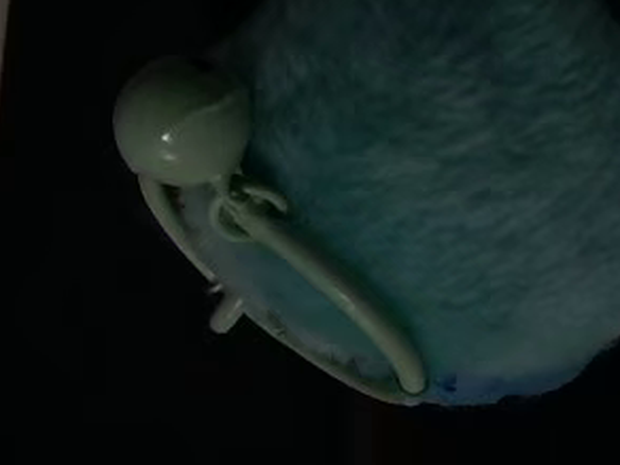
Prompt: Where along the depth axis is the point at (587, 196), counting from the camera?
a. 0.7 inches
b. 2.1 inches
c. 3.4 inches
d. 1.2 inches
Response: c. 3.4 inches

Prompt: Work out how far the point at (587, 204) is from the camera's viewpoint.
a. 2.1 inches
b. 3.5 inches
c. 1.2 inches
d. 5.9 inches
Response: b. 3.5 inches

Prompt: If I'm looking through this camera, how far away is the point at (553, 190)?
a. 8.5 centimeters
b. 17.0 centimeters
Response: a. 8.5 centimeters

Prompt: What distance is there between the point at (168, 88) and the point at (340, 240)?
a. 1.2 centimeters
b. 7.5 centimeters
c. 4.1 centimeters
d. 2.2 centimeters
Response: d. 2.2 centimeters

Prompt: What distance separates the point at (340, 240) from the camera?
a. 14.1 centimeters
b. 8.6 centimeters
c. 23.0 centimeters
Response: b. 8.6 centimeters

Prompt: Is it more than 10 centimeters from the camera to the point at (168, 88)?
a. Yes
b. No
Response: b. No

